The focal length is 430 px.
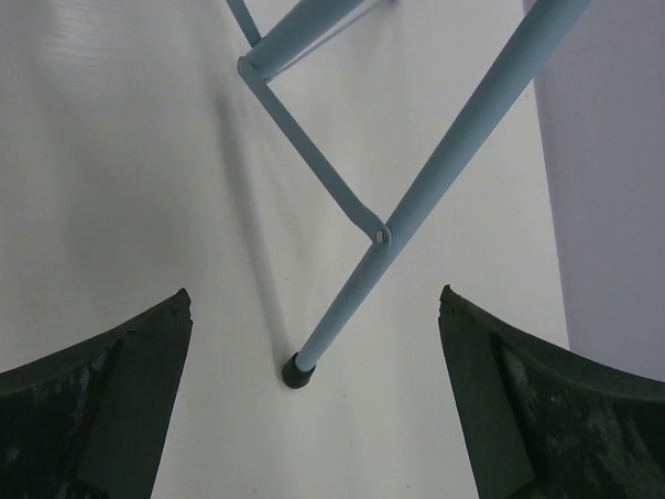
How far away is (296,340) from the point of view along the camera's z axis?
0.31 metres

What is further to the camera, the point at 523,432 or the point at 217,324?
the point at 217,324

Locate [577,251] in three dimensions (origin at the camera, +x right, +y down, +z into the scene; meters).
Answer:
(0.295, 0.003, 0.517)

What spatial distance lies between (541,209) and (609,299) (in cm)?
12.7

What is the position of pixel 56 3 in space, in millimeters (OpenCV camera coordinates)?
(-154, -137, 237)

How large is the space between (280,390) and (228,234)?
4.49 inches

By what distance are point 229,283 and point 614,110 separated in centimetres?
45.9

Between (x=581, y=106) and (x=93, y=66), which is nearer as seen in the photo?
(x=93, y=66)

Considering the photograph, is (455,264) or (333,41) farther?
(455,264)

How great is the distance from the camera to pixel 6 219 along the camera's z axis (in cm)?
21.8

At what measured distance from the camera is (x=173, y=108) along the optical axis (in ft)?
0.89

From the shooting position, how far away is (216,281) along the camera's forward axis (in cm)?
28.0

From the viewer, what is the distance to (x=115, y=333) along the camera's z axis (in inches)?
4.25

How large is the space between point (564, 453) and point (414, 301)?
31.2 centimetres

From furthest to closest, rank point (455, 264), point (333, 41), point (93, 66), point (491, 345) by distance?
point (455, 264), point (333, 41), point (93, 66), point (491, 345)

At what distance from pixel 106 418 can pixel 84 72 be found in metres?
0.22

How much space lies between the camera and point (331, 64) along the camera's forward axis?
1.134 feet

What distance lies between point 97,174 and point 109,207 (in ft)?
0.06

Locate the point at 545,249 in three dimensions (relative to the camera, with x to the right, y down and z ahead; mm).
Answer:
(254, 0, 513)

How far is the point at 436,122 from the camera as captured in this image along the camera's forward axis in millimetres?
414

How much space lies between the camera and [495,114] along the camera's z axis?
0.14m

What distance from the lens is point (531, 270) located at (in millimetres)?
491

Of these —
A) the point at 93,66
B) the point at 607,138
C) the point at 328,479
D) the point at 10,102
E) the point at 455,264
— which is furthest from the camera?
the point at 607,138
